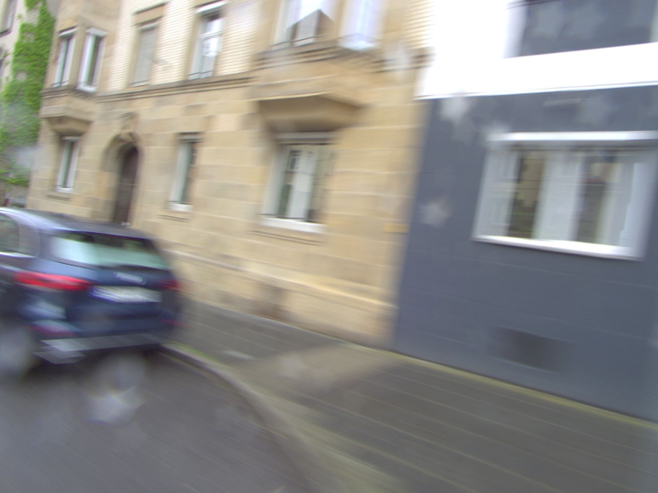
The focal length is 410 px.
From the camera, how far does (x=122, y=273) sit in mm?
4223

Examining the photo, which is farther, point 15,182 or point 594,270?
point 15,182

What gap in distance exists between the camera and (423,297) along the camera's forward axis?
632cm

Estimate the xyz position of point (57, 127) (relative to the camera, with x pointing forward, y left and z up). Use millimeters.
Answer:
(14338, 9032, 3826)

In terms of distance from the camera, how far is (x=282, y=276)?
26.5 ft

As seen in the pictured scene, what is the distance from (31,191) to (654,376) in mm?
22737

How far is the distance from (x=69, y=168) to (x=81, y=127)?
2.40 metres

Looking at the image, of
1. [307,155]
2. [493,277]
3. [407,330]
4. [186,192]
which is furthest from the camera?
[186,192]

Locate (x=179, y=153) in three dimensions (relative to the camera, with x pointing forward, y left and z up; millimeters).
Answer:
(11017, 3919, 2354)

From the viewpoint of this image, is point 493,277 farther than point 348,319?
No

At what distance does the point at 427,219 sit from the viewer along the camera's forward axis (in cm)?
639

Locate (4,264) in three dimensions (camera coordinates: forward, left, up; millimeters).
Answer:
(3990, 3012, -166)

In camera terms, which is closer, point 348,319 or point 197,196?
point 348,319

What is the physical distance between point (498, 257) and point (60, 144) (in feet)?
51.6

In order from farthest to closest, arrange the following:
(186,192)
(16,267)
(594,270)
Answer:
1. (186,192)
2. (594,270)
3. (16,267)

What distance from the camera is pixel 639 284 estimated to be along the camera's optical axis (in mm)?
4669

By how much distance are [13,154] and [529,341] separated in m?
21.9

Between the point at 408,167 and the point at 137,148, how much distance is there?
877 centimetres

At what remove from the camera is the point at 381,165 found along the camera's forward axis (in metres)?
7.07

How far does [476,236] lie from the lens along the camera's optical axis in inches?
233

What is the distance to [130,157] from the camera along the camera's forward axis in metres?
12.9

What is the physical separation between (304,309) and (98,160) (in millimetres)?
9406

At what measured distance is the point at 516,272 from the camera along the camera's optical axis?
553cm
